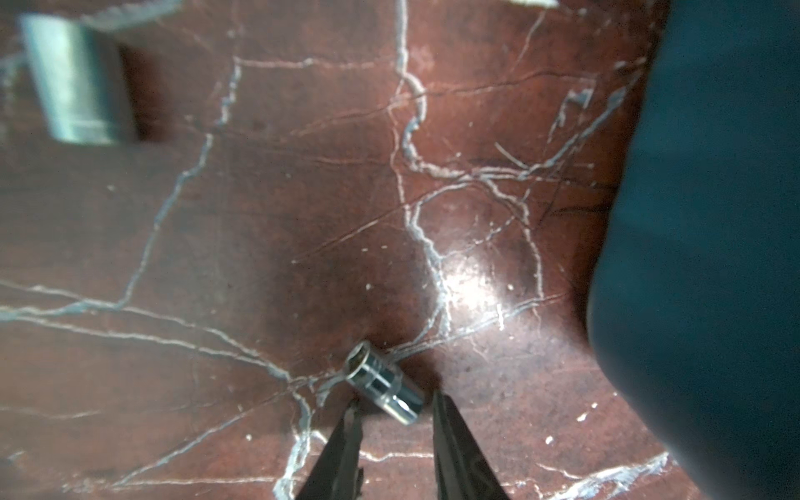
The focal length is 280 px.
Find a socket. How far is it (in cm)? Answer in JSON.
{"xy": [382, 386], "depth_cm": 8.6}
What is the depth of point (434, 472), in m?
0.109
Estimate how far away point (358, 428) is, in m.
0.086
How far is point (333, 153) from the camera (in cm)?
7.0
